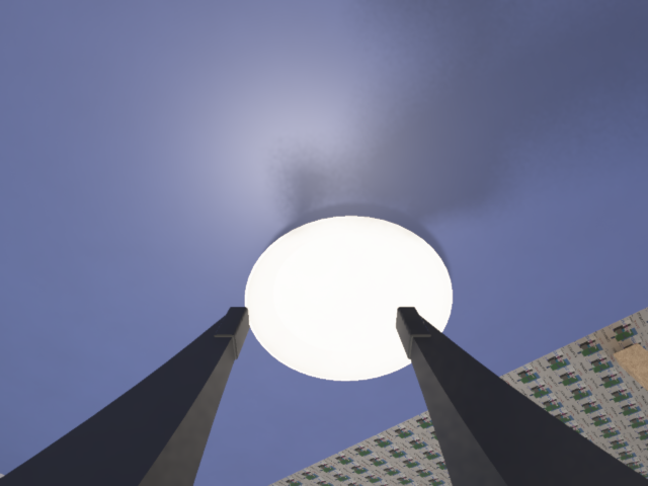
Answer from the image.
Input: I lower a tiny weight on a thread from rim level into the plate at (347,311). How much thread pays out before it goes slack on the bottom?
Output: approx. 0.6 inches
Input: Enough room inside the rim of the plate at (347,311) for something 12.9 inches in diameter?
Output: no
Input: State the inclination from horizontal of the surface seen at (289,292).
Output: approx. 0 deg
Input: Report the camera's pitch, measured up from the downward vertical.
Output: approx. 27 deg
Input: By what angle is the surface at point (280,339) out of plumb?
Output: approx. 52 deg
